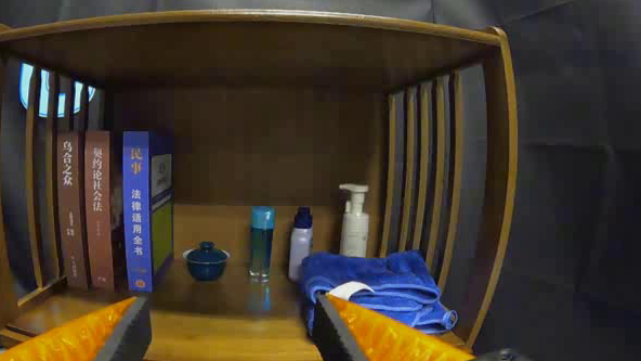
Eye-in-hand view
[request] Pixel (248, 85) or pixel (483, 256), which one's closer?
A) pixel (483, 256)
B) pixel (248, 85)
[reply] A) pixel (483, 256)
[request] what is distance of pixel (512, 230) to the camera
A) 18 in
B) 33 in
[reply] B) 33 in
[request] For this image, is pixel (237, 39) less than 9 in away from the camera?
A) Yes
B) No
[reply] B) No
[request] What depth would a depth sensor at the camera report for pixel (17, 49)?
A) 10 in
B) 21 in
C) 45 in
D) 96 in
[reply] A) 10 in
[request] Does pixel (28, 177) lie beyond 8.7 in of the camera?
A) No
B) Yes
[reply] B) Yes
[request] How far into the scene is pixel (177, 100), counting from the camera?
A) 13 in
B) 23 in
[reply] B) 23 in
